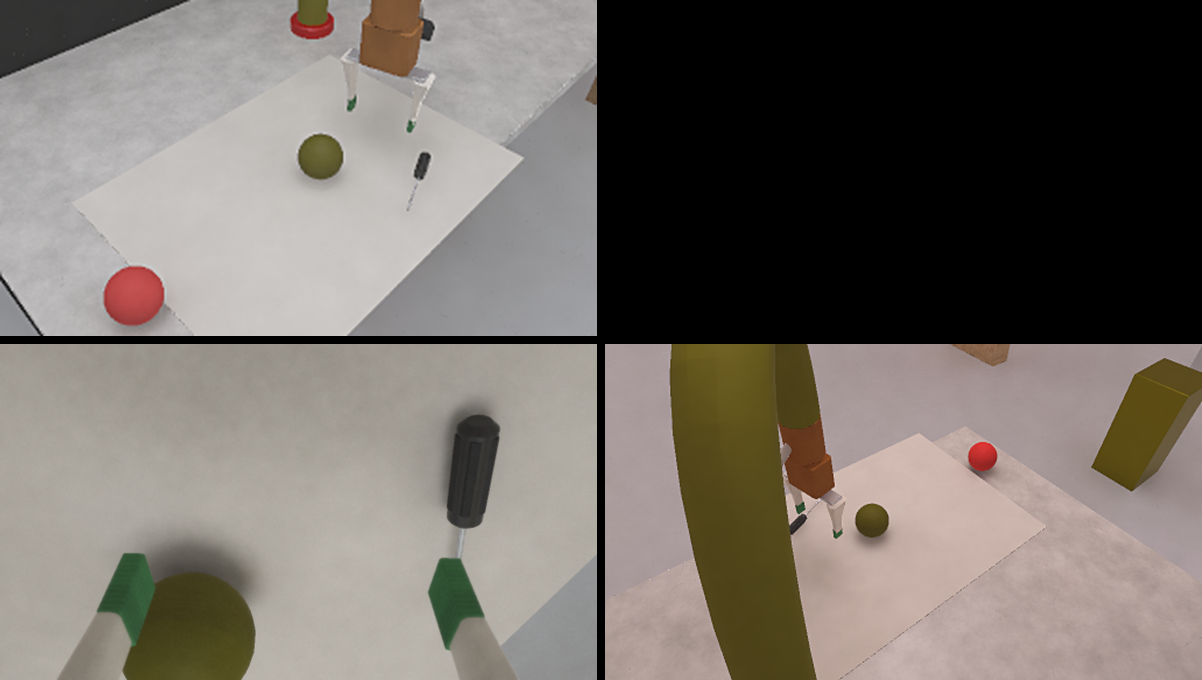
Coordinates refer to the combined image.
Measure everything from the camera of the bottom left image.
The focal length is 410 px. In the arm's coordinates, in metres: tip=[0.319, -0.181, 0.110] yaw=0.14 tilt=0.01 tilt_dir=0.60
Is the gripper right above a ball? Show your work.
Ball: pixel (193, 631)
Spot straight below the gripper: (292, 459)
Offset right in the image ≈ -0.043 m
Offset up in the image ≈ -0.057 m
Image right, in the arm's axes = (cos(yaw), sin(yaw)) = (cos(0.14), sin(0.14)) = (0.990, 0.140)
Image up, in the arm's axes = (-sin(yaw), cos(yaw)) = (-0.140, 0.990)
Move = offset right * image right + offset up * image up = -0.043 * (0.990, 0.140) + (-0.057) * (-0.140, 0.990) = (-0.035, -0.062) m
Target = tip + move = (0.319, -0.181) + (-0.035, -0.062) = (0.284, -0.243) m
Distance to move = sqrt((-0.035)^2 + (-0.062)^2) = 0.071 m
Lined up (within 0.02 m)? 0.071 >= 0.02, so no
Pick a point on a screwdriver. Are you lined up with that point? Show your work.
Screwdriver: pixel (472, 474)
Spot straight below the gripper: (292, 459)
Offset right in the image ≈ 0.071 m
Offset up in the image ≈ 0.005 m (measured parallel to the ground, though from here the point appears below the landing spot)
Image right, in the arm's axes = (cos(yaw), sin(yaw)) = (cos(0.14), sin(0.14)) = (0.990, 0.140)
Image up, in the arm's axes = (-sin(yaw), cos(yaw)) = (-0.140, 0.990)
Move = offset right * image right + offset up * image up = 0.071 * (0.990, 0.140) + 0.005 * (-0.140, 0.990) = (0.070, 0.015) m
Target = tip + move = (0.319, -0.181) + (0.070, 0.015) = (0.389, -0.166) m
Distance to move = sqrt(0.070^2 + 0.015^2) = 0.072 m
Lined up (within 0.02 m)? 0.072 >= 0.02, so no
